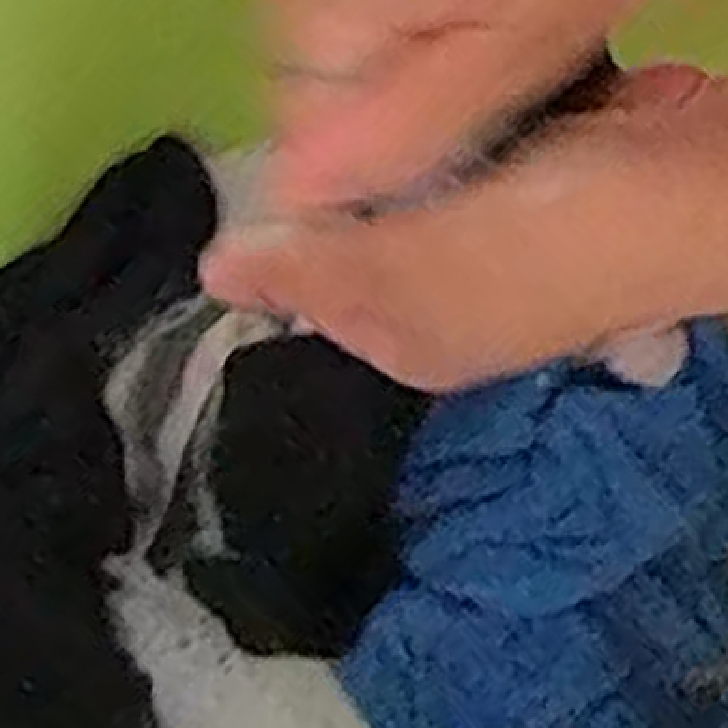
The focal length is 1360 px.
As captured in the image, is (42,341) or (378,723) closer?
(378,723)

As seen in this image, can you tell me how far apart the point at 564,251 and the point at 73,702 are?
1.116ft

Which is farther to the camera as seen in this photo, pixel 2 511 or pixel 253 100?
pixel 253 100

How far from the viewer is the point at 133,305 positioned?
57.8 centimetres

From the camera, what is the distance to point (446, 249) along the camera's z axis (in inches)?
10.60

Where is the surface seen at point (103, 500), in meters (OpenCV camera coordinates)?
(-0.103, 0.054, 0.556)

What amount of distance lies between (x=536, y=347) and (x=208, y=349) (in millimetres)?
315

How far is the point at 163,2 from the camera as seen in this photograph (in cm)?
55.6

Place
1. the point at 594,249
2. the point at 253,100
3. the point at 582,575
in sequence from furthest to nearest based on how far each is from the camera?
1. the point at 253,100
2. the point at 582,575
3. the point at 594,249

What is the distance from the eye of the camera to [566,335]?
27.8 centimetres

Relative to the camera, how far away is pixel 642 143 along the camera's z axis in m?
0.256

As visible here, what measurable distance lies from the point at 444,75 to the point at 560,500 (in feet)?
0.889

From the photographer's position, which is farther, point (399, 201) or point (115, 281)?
point (115, 281)

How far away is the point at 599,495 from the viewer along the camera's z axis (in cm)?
49.6

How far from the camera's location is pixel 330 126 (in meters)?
0.258

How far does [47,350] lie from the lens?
56.2 centimetres

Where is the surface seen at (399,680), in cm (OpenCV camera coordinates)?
(1.4, 11.5, 50.8)

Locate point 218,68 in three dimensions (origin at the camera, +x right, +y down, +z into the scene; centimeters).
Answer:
(-6.3, -12.9, 59.0)

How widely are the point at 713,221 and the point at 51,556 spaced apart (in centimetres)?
36.6

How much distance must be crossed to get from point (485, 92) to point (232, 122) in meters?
0.366

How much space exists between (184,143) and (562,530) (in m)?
0.243

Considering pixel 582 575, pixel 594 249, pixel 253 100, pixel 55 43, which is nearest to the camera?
pixel 594 249

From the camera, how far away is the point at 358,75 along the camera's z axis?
0.831 ft
